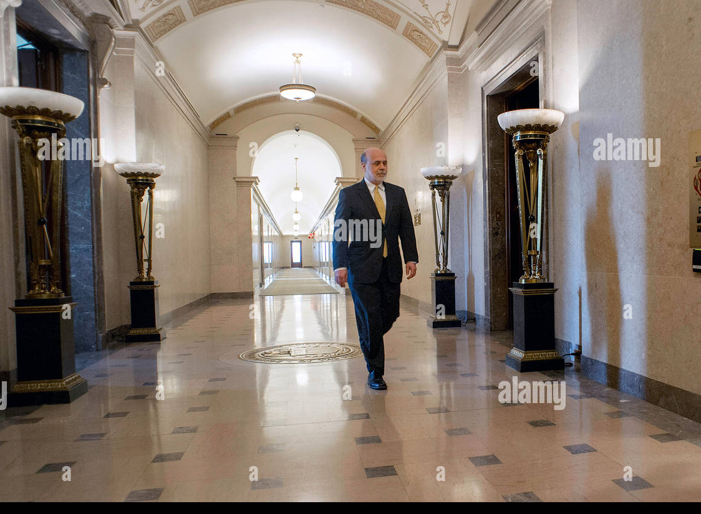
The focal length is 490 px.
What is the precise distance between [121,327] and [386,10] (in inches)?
260

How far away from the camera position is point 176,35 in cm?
846

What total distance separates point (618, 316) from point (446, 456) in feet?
7.02

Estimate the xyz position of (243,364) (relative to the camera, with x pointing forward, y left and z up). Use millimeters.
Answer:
(5053, 1100, -1103)

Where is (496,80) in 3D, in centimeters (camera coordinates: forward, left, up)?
(665, -196, 237)

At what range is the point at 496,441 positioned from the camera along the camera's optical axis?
9.15 feet

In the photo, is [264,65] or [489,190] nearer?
[489,190]

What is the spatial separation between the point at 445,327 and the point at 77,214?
5.20 meters

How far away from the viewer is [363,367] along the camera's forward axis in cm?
477

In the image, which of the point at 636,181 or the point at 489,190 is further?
the point at 489,190

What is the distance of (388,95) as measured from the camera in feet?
37.6

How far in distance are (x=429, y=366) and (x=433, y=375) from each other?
38 cm

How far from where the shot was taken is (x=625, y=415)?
125 inches

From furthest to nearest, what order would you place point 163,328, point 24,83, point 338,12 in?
point 338,12 > point 163,328 > point 24,83

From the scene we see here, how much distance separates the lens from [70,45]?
610cm

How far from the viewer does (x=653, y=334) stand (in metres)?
3.46

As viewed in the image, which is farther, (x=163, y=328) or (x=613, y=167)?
(x=163, y=328)

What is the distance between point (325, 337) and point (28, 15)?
4992 mm

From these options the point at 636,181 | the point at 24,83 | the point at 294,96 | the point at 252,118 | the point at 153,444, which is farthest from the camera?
the point at 252,118

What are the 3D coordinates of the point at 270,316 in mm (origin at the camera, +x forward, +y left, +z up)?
(9266, 1499, -1128)

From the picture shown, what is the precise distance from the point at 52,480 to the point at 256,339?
13.9ft

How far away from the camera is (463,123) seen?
317 inches

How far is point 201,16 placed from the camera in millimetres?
8477
